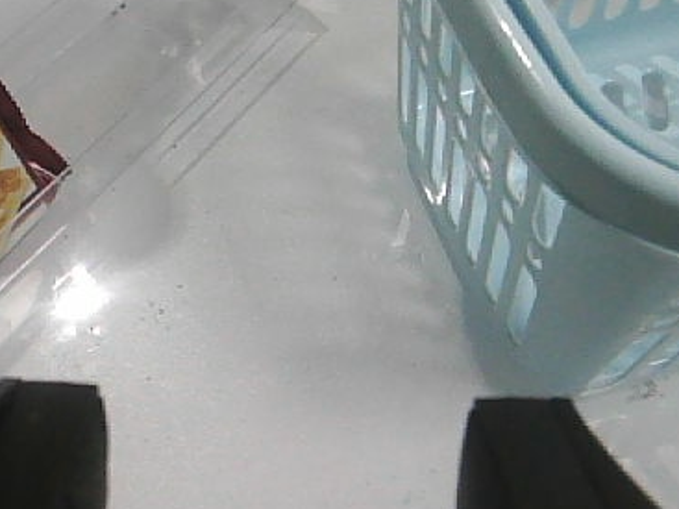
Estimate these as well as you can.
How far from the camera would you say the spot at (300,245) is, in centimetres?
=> 41.0
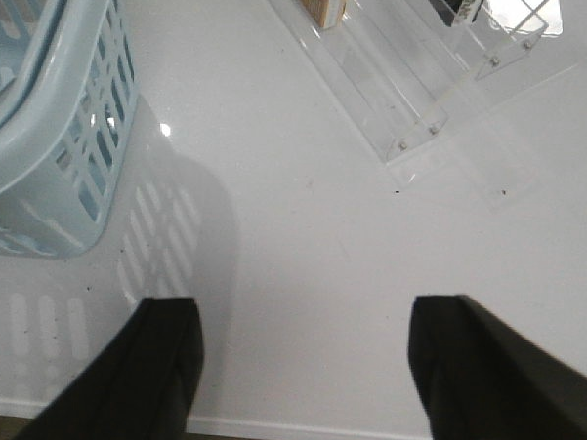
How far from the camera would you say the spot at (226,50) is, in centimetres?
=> 42.7
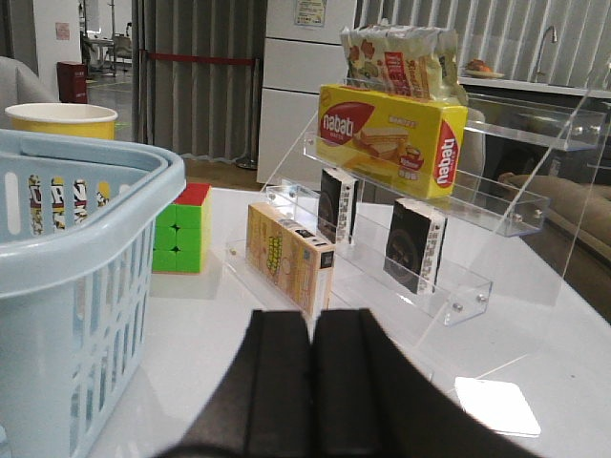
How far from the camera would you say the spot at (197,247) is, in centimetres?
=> 56.6
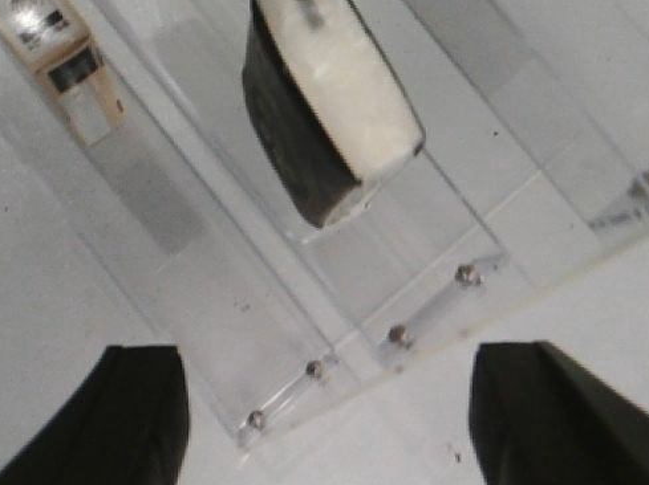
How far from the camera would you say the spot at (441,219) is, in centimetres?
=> 31.9
